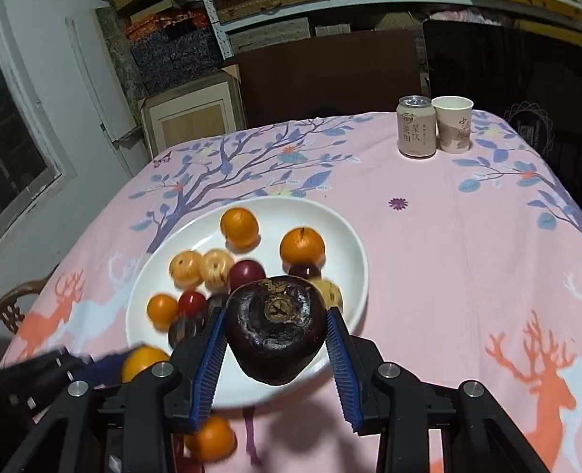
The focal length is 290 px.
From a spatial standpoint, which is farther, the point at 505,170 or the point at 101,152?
the point at 101,152

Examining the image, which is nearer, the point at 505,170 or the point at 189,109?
the point at 505,170

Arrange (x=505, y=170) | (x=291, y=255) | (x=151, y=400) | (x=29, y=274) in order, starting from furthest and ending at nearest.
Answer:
(x=29, y=274) → (x=505, y=170) → (x=291, y=255) → (x=151, y=400)

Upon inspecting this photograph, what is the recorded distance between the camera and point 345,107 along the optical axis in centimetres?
122.9

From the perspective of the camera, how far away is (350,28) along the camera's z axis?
1.05 meters

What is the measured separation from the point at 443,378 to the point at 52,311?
0.52m

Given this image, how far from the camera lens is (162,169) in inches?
24.97

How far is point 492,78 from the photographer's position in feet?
2.84

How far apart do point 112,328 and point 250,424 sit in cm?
22.3

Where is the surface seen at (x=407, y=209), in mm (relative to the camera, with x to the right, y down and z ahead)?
(148, -35, 351)

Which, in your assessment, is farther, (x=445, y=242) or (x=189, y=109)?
(x=189, y=109)

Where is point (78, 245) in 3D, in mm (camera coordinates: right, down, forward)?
(-413, 16, 461)

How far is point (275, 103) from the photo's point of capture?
4.231 ft

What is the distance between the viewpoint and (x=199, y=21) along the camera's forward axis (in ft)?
4.07

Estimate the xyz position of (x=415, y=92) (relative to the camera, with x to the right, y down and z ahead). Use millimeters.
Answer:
(556, -635, 1097)

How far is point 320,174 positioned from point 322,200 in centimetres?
6.7

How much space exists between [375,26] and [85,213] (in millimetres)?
1675

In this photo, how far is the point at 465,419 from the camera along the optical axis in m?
0.06

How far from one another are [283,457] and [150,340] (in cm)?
17.6

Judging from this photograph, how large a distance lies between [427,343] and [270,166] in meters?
0.39

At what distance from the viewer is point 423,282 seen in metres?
0.27

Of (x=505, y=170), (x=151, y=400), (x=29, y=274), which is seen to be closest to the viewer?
(x=151, y=400)

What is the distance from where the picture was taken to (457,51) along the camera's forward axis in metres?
0.85
